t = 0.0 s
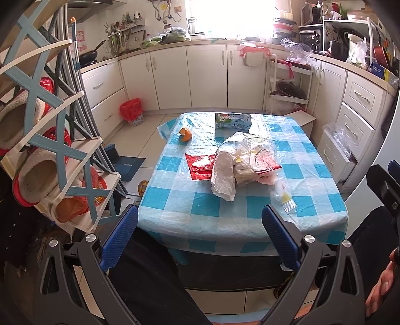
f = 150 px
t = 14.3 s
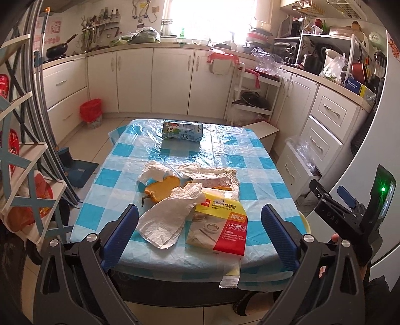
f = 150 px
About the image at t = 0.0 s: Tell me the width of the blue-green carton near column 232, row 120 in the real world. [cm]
5.4 cm.
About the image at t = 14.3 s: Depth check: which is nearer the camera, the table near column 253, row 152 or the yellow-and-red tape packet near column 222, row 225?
The yellow-and-red tape packet.
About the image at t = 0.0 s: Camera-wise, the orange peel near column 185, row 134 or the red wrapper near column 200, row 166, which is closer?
The red wrapper.
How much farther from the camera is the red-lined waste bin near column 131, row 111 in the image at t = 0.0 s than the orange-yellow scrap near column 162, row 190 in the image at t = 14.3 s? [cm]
108.5 cm.
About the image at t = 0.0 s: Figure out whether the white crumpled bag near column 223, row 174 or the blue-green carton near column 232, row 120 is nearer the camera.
The white crumpled bag.
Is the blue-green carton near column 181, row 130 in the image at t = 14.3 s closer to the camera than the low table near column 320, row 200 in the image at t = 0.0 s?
No.
